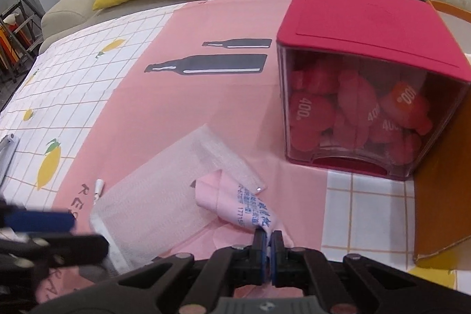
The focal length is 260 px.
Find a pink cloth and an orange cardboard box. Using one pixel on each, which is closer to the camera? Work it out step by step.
Pink cloth: at (235, 202), depth ≈ 15.0 cm
Orange cardboard box: at (468, 167), depth ≈ 11.3 cm
Compare the depths: 11.3 < 15.0
Closer to the camera: orange cardboard box
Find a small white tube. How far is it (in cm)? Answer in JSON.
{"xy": [98, 188], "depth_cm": 22.3}
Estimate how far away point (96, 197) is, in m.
0.22
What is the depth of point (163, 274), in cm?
7.9
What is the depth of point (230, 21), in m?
0.36
